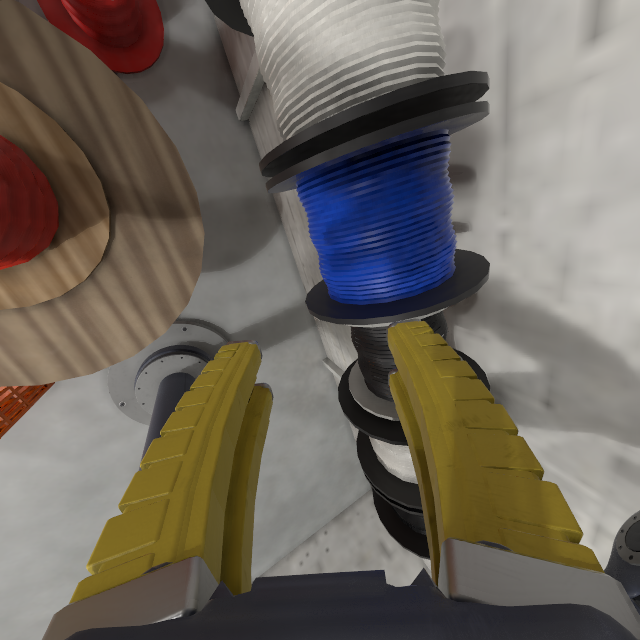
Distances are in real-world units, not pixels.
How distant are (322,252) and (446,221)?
14.4 cm

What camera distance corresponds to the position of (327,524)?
2.034 meters

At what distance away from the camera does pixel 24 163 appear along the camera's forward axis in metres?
0.427

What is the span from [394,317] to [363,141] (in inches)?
6.14

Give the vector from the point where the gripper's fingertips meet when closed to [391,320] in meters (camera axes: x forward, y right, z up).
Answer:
(0.116, 0.071, 0.027)

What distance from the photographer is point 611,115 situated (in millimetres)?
256

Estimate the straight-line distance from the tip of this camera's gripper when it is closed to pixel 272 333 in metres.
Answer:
1.274

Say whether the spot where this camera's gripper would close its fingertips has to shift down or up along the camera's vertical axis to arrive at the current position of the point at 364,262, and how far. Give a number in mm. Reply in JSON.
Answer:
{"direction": "up", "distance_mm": 91}

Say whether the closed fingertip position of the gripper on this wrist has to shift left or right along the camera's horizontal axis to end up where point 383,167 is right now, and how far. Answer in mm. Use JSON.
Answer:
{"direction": "right", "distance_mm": 55}

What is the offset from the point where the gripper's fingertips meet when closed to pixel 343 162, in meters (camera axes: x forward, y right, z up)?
(0.091, 0.018, 0.176)

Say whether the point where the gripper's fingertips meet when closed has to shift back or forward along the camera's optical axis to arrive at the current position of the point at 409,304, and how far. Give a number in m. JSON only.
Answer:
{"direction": "forward", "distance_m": 0.125}

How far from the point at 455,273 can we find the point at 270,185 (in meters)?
0.238

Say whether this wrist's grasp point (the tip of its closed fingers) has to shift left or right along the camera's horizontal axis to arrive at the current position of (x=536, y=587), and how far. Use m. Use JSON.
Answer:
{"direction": "right", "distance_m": 0.030}

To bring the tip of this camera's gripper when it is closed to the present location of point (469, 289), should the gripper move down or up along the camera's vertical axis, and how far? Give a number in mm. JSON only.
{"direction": "up", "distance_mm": 59}

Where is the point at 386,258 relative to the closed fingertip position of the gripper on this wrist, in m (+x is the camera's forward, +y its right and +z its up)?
(0.125, 0.068, 0.094)

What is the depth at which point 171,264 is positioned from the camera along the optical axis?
62.0cm

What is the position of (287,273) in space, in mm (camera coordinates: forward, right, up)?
(1334, -173, 247)

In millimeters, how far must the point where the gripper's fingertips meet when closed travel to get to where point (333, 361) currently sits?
1393

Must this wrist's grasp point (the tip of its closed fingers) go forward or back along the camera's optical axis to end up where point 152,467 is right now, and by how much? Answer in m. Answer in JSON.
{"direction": "back", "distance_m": 0.072}

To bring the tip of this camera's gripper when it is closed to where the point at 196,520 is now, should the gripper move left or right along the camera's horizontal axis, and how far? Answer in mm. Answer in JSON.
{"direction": "left", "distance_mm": 32}
